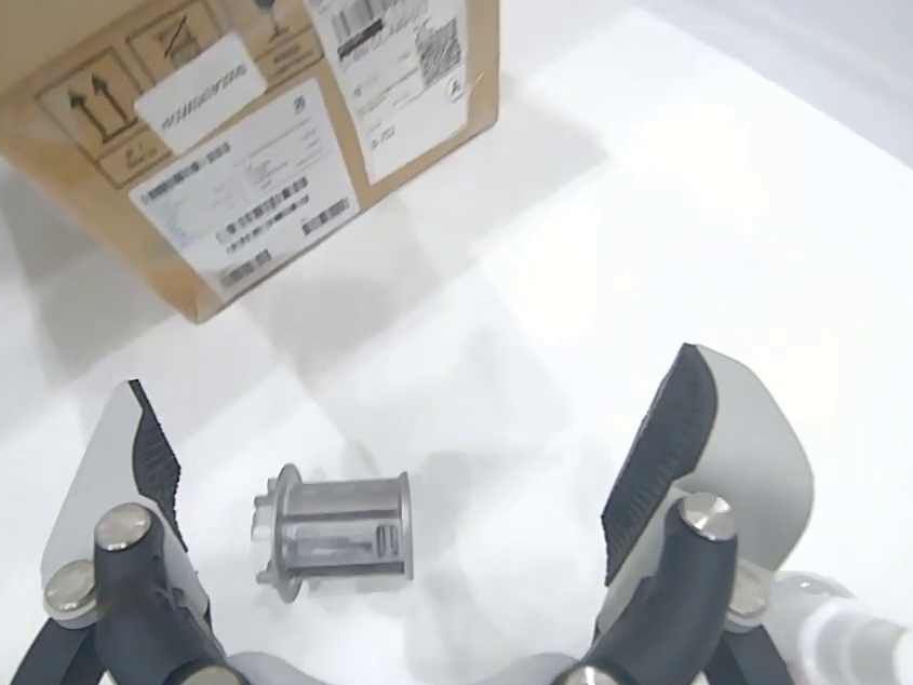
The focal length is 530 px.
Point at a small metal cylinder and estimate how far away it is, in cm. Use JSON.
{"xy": [335, 532], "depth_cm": 19.7}
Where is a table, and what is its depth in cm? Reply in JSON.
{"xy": [722, 211], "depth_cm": 29.2}
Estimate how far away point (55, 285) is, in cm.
33.7
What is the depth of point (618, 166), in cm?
31.3
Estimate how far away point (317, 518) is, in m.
0.20
